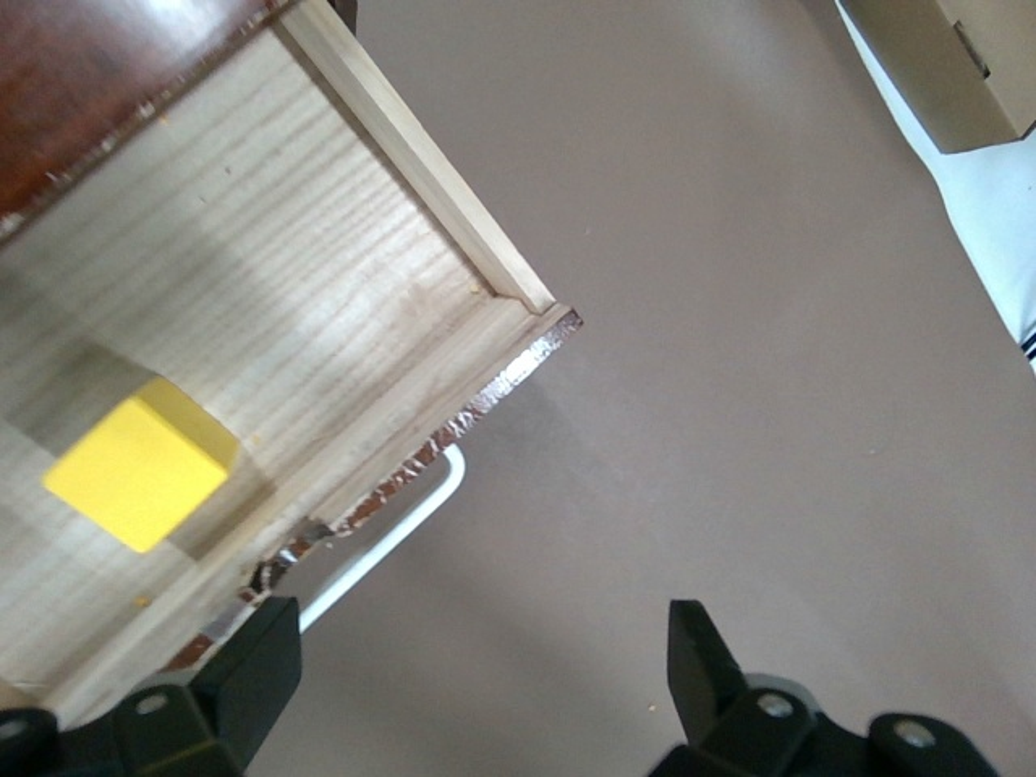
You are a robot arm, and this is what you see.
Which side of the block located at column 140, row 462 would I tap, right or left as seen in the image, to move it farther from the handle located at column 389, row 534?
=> Right
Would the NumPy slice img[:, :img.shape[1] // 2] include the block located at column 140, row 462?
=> Yes
